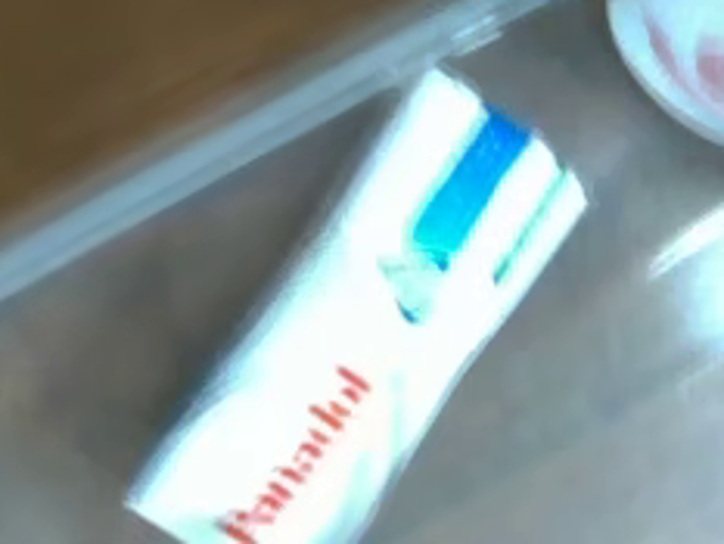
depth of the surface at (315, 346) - 22.3 cm.
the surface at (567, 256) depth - 27.7 cm.
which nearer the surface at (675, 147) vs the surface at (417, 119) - The surface at (417, 119).
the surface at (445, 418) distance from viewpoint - 27.1 cm.
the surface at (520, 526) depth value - 28.0 cm.
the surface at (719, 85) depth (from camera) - 24.8 cm.
